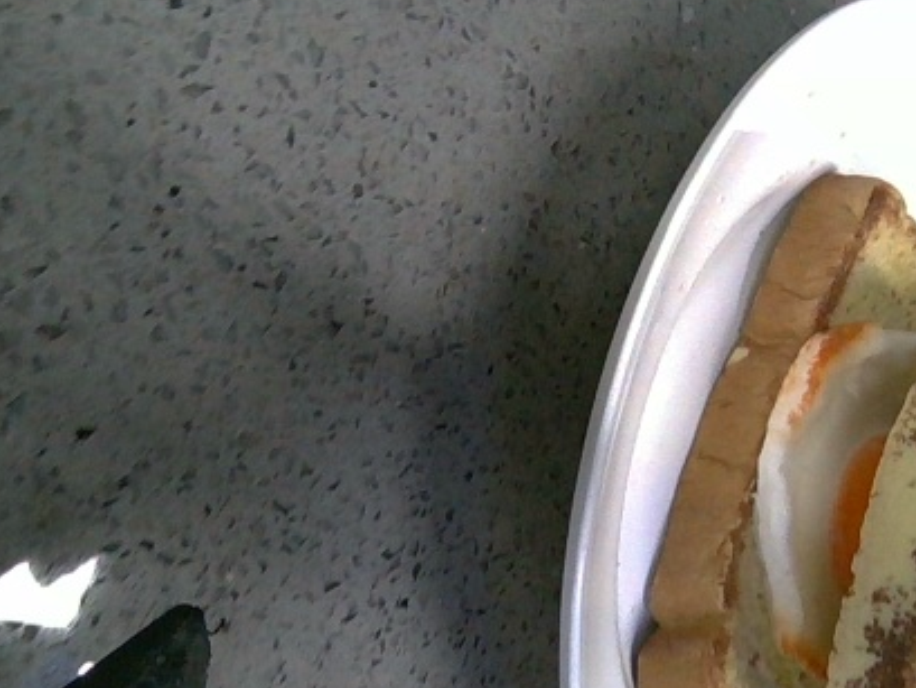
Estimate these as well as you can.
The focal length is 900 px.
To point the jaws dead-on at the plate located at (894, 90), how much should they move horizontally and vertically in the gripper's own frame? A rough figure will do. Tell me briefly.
It's 8 centimetres to the right and 4 centimetres up.
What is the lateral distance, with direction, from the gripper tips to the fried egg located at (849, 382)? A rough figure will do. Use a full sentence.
Compared with the fingertips, the fried egg located at (849, 382) sits off to the side by 7 centimetres to the right.
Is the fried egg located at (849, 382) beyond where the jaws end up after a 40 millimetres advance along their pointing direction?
yep
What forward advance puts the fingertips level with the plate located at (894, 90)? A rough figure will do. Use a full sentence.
Along where the gripper points, the separation between its tips and the plate located at (894, 90) is 13 centimetres.
